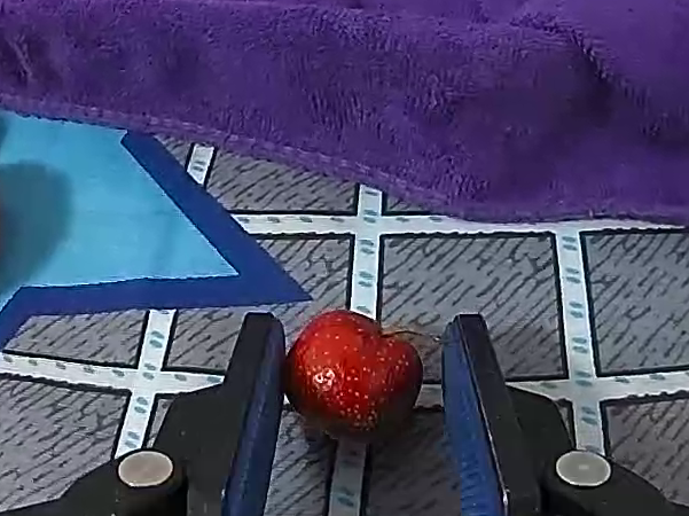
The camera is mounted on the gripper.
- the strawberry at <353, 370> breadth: 0.022 meters
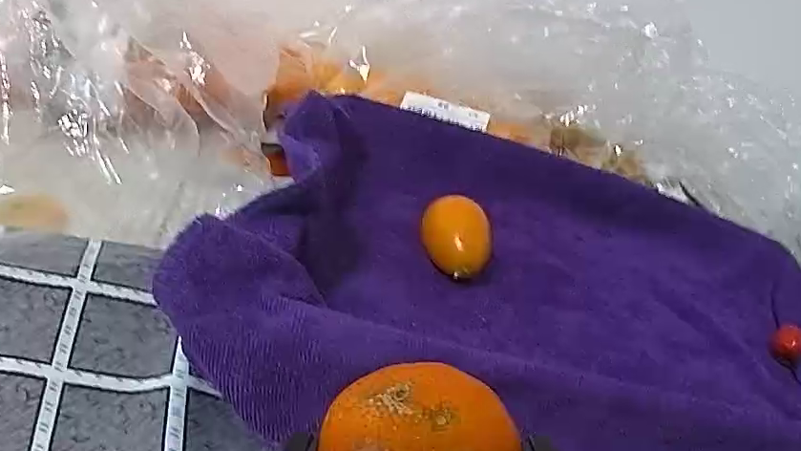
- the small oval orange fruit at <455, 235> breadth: 0.031 meters
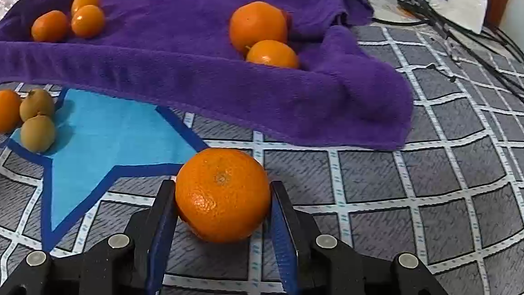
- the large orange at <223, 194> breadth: 0.036 meters
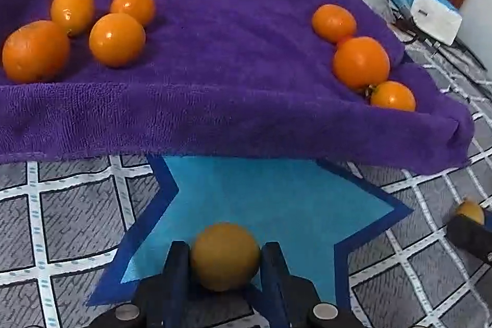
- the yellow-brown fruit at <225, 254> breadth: 0.026 meters
